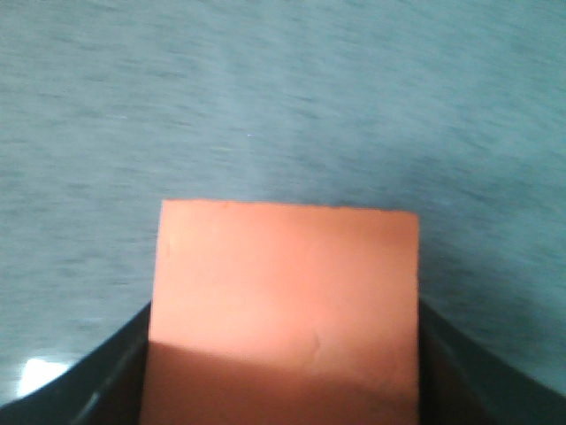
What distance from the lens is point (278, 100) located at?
0.213 meters

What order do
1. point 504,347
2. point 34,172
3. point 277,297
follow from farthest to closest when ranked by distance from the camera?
1. point 34,172
2. point 504,347
3. point 277,297

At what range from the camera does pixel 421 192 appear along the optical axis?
20.1 centimetres

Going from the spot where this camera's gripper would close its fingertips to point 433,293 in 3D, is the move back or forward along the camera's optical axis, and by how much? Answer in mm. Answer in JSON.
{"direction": "forward", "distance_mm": 73}

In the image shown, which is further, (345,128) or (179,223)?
(345,128)

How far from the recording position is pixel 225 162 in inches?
8.13

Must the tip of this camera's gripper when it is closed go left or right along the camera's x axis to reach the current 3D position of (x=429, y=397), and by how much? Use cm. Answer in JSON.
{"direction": "right", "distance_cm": 2.7}

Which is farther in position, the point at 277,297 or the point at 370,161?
the point at 370,161

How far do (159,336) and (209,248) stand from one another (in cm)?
2.0

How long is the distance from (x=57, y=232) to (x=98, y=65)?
0.085m

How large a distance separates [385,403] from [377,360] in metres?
0.013

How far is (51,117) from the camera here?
21.4 cm

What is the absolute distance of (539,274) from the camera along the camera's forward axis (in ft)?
0.625

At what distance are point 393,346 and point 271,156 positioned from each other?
13.3 cm

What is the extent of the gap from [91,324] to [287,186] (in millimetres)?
105

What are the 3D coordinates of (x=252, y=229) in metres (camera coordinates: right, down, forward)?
(-0.006, 0.006, 0.093)

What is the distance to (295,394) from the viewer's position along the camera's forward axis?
0.084 m

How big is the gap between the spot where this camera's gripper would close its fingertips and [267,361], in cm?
3.1

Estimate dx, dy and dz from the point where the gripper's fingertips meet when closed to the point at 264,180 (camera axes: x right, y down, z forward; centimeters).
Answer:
(-1.0, -4.2, 8.7)

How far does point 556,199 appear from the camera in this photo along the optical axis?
19.8 cm

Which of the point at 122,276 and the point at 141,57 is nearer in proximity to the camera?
the point at 122,276

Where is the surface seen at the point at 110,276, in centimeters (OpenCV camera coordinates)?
(-7.5, 3.3, 19.5)

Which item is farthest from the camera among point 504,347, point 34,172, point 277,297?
point 34,172

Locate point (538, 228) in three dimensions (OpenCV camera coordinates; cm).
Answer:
(11.5, 1.2, 19.5)

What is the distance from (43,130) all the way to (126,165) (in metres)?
0.045

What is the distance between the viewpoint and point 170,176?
0.674ft

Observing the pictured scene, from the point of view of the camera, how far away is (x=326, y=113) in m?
0.211
